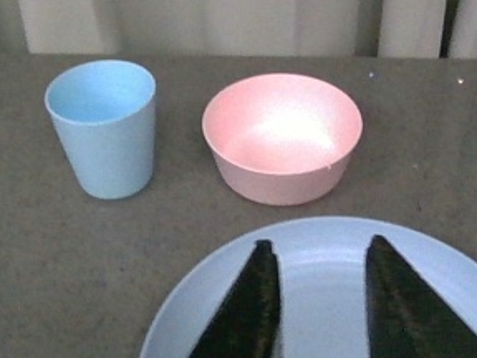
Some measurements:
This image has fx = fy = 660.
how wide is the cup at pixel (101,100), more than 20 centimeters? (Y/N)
N
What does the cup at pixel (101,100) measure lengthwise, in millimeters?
Maybe 101 millimeters.
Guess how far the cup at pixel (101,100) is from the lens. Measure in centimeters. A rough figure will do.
The camera is 49 centimeters from the cup at pixel (101,100).
